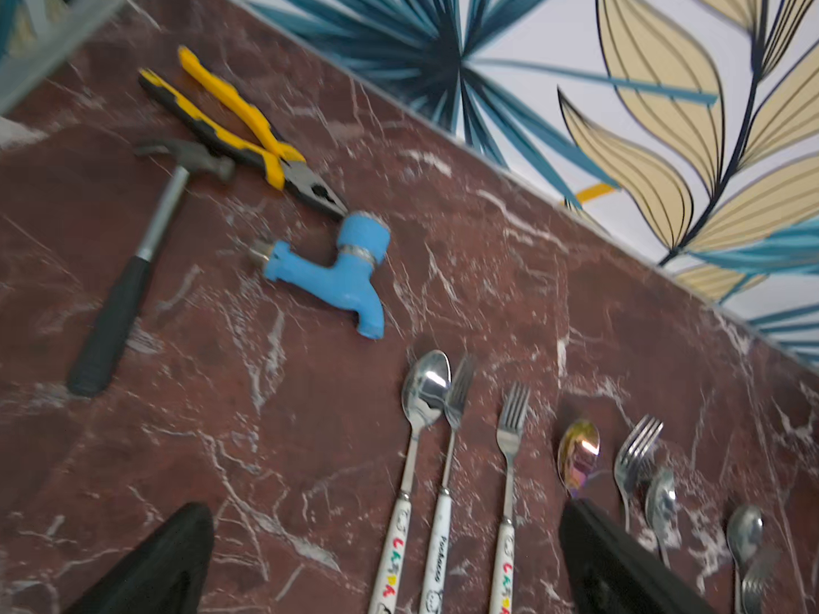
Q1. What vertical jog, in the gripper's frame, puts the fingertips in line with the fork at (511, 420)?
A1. The up/down offset of the fork at (511, 420) from the tool axis, in gripper coordinates, is 135 millimeters down.

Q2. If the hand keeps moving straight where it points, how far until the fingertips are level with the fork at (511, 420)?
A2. The fork at (511, 420): 176 millimeters.

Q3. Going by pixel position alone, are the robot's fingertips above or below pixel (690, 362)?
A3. In the picture, the robot's fingertips are below pixel (690, 362).

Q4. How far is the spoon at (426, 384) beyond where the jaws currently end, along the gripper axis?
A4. It's 158 millimeters.

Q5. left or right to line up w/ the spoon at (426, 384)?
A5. Right, that's it.

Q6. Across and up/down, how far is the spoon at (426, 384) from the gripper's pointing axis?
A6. Move the gripper 29 millimeters to the right and 86 millimeters down.

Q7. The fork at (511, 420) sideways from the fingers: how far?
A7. 105 millimeters to the right, roughly.

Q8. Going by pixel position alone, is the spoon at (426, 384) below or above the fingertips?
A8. In the picture, the spoon at (426, 384) is above the fingertips.

